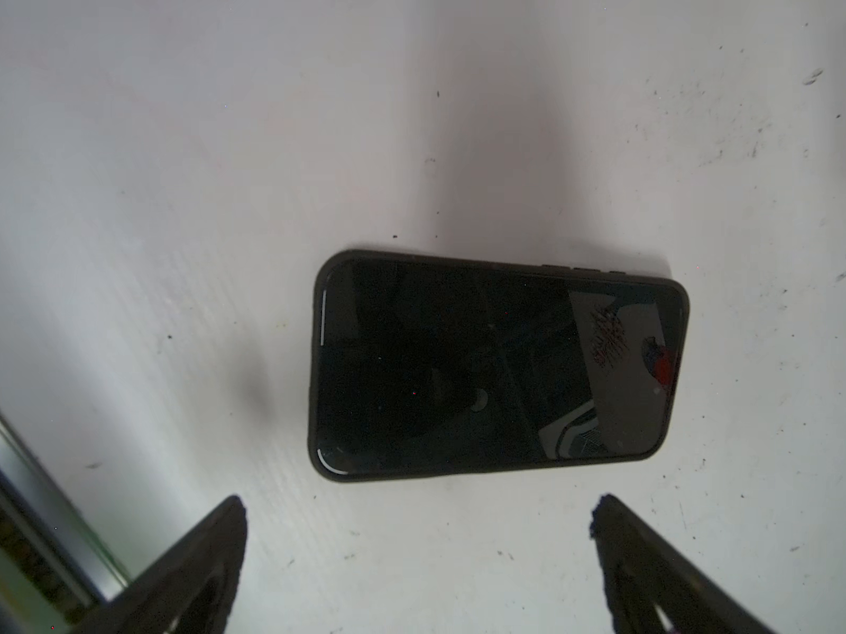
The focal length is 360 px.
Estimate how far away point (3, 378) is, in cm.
9.8
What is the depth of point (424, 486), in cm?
14.1
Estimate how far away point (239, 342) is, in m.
0.114
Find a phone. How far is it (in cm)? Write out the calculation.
Pixel: (481, 366)
Edge pixels: (493, 470), (503, 264)
Size in pixels = √((503 − 493)² + (470 − 264)²) = 206 px
Real size ≈ 7.5 cm
Depth = focal length × real size ÷ size in pixels = 360 × 7.5 ÷ 206 = 13.1 cm
